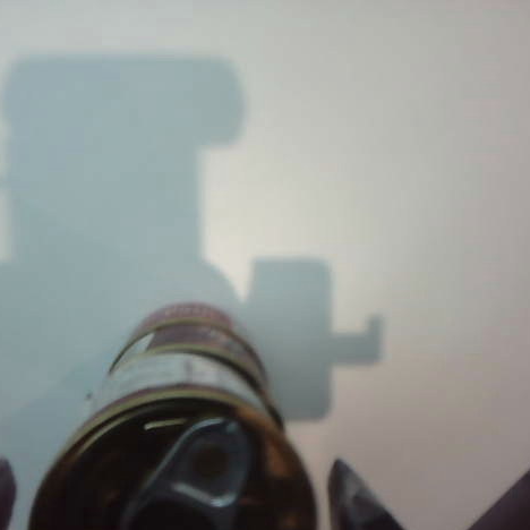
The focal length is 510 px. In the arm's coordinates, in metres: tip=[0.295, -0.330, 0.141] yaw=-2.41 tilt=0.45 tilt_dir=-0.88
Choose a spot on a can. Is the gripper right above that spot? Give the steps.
Can: at (181, 455)
Spot straight below the gripper: (169, 479)
Offset right in the image ~ 0.003 m
Offset up in the image ~ 0.006 m
Image right, in the arm's axes = (cos(yaw), sin(yaw)) = (cos(-2.41), sin(-2.41)) = (-0.744, -0.668)
Image up, in the arm's axes = (-sin(yaw), cos(yaw)) = (0.668, -0.744)
Move = offset right * image right + offset up * image up = 0.003 * (-0.744, -0.668) + 0.006 * (0.668, -0.744) = (0.002, -0.006) m
New position = tip + move = (0.295, -0.330) + (0.002, -0.006) = (0.297, -0.336) m
Length of the move = sqrt(0.002**2 + (-0.006)**2) = 0.006 m
Lined up (within 0.02 m)? 0.006 < 0.02, so yes
